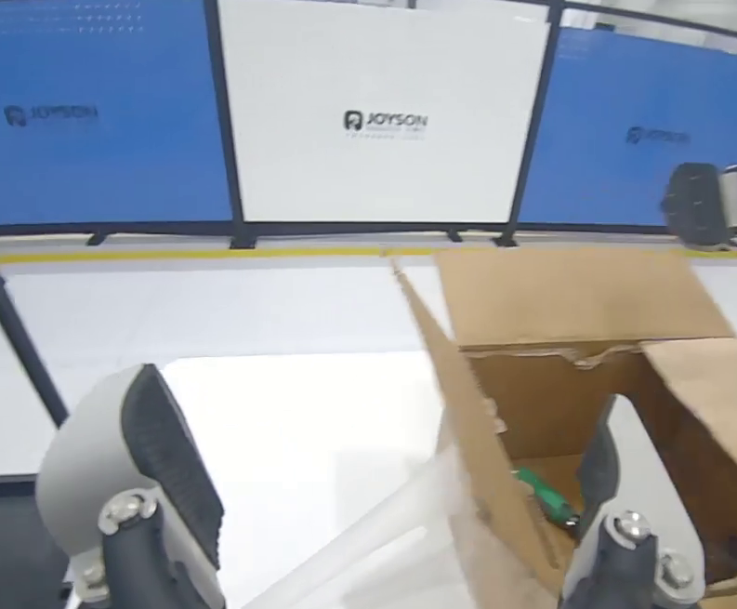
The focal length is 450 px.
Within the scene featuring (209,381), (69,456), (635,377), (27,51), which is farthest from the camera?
(27,51)

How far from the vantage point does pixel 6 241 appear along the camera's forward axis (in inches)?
95.89

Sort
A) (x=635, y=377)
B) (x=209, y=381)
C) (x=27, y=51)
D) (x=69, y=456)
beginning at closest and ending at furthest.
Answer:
(x=69, y=456), (x=635, y=377), (x=209, y=381), (x=27, y=51)

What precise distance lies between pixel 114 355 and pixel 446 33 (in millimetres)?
1959

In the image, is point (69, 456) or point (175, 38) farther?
point (175, 38)

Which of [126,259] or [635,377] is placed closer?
[635,377]

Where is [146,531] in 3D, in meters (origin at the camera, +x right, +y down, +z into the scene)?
(-0.037, 0.038, 0.069)

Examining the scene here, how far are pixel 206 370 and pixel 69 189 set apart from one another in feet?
7.34

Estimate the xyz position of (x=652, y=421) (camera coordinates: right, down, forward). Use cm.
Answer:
(30.9, 12.5, 45.4)

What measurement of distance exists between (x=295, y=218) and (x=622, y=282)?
7.146ft

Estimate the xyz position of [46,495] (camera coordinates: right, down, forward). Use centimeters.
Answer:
(-5.8, 3.4, 7.5)

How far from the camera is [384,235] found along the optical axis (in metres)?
2.64

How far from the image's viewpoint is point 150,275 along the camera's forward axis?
7.161ft

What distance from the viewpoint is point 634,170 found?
249.3cm

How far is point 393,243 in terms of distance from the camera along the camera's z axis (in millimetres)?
2581

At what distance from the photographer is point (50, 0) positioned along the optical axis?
1966mm

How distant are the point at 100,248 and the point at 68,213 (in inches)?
8.87

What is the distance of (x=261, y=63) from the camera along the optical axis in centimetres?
215.4

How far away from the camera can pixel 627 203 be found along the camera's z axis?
2.59 m

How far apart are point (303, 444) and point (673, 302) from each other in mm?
426

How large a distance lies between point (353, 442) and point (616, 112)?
8.218 ft

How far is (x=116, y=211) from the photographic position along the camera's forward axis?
238.9cm

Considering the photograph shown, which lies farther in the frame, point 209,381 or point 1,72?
point 1,72
